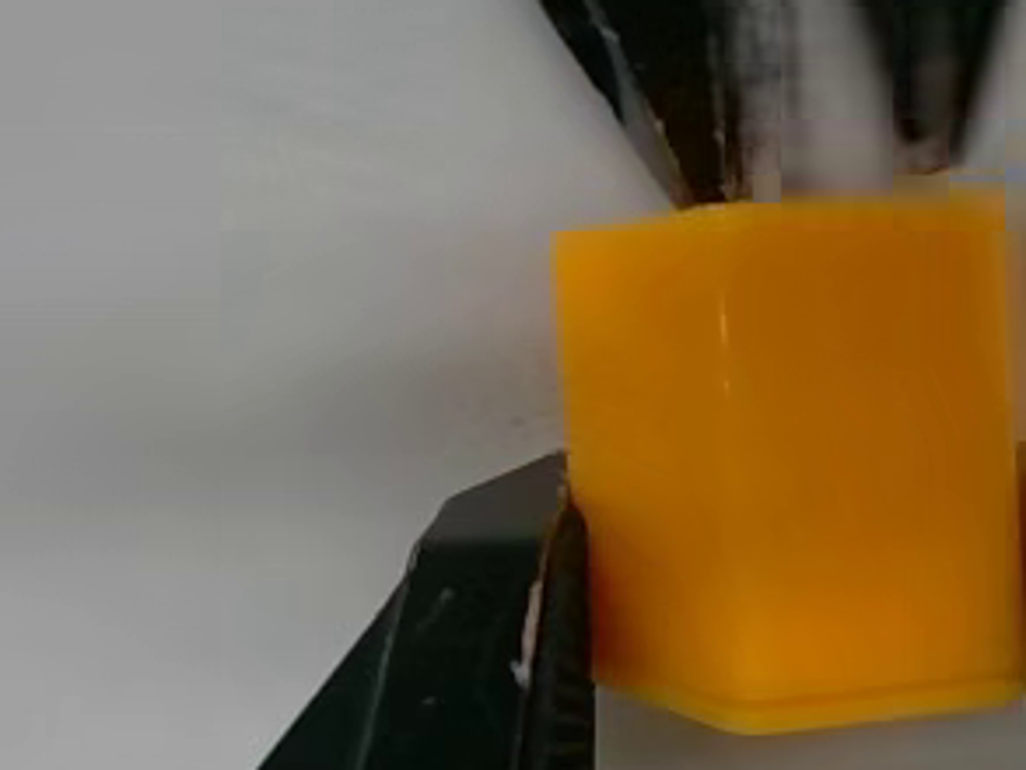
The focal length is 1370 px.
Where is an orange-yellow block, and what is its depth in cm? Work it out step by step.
Location: (789, 372)
Edges: (782, 205), (819, 725)
Size in pixels = sqrt((819 - 782)^2 + (725 - 205)^2) = 521 px
Actual size: about 3.1 cm
Distance = focal length * actual size / size in pixels = 1370 * 3.1 / 521 = 8.2 cm
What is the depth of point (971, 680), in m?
0.08
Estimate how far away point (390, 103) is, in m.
0.10
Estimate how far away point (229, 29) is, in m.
0.10
